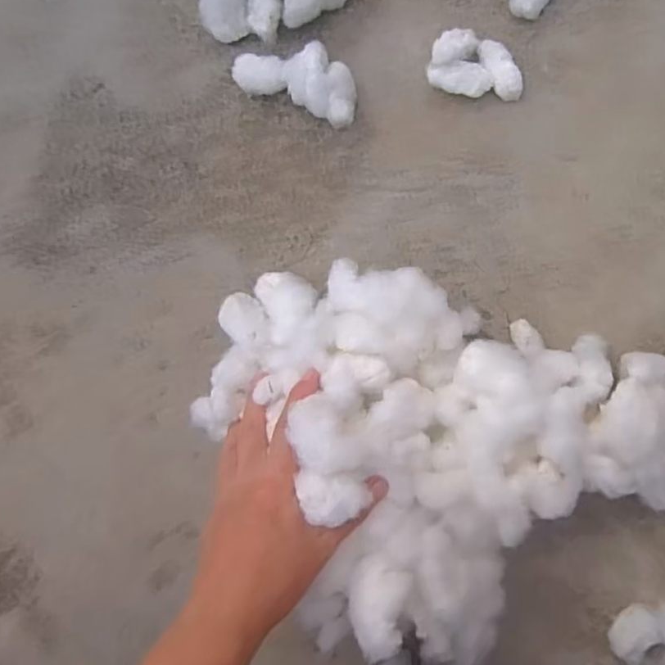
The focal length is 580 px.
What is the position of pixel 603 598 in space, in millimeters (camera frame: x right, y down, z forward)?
(221, 213, 477)

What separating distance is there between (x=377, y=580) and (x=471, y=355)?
162 mm

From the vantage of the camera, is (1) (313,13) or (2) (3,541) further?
(2) (3,541)

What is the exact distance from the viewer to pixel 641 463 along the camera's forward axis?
0.40 metres

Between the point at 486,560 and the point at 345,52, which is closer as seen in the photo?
the point at 486,560

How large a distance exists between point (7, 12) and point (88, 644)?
56.0 cm

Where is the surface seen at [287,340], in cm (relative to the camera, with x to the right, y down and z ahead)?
(-3.2, 0.3, 45.8)

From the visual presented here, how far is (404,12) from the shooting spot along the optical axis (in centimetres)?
48.9

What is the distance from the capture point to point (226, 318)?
0.49m

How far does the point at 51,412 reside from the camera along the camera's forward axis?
21.64 inches

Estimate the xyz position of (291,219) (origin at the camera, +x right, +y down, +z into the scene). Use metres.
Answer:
(-0.034, -0.101, 0.512)

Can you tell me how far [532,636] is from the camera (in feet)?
1.64

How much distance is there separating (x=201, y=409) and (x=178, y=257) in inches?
5.24

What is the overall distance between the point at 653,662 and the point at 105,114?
664mm

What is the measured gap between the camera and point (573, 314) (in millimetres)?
473

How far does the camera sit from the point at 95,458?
1.756 ft

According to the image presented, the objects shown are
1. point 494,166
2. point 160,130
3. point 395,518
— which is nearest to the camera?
point 395,518

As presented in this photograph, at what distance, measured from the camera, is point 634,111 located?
462mm

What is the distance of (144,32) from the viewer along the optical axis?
0.53 m

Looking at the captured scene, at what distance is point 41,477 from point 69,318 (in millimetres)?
134

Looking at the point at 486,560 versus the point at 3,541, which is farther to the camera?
the point at 3,541

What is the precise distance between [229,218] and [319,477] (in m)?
0.25

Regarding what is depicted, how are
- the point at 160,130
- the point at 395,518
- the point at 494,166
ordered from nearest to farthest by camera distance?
the point at 395,518 → the point at 494,166 → the point at 160,130
